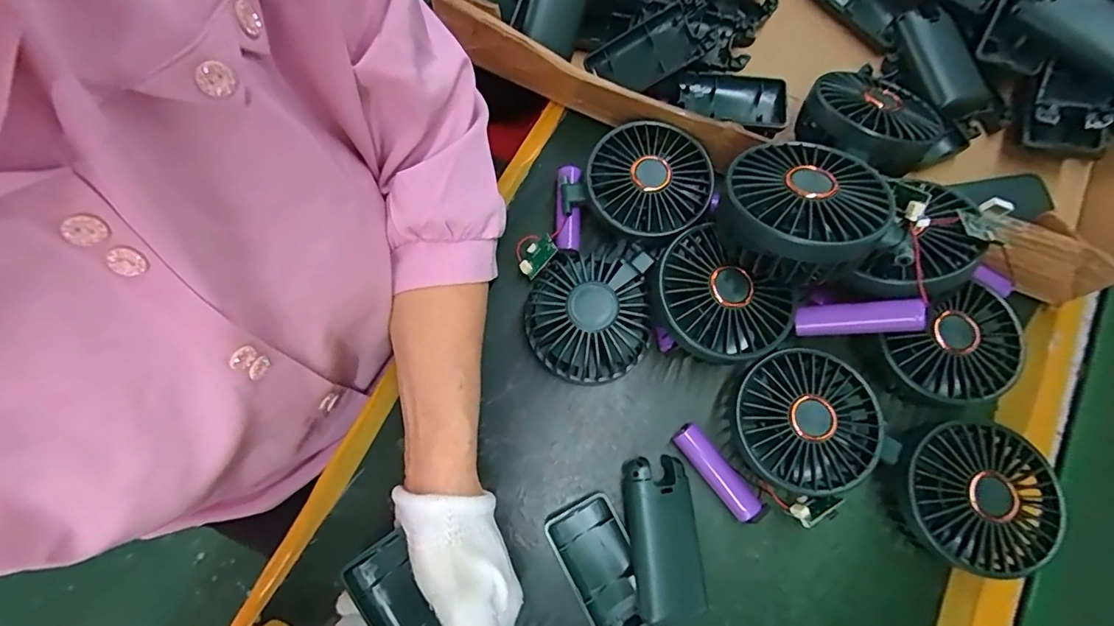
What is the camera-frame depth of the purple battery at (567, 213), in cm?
36.8
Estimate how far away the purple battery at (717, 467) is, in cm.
32.7
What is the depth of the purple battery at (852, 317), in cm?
29.5
